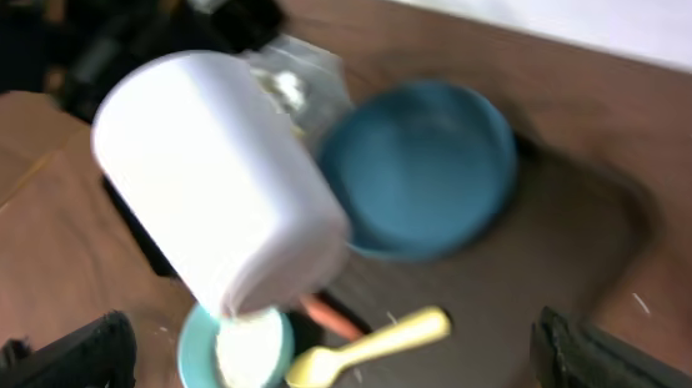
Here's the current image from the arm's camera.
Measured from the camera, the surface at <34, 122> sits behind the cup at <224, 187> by 24 inches.
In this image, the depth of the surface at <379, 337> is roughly 15 inches.
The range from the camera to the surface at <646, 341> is 12 inches.
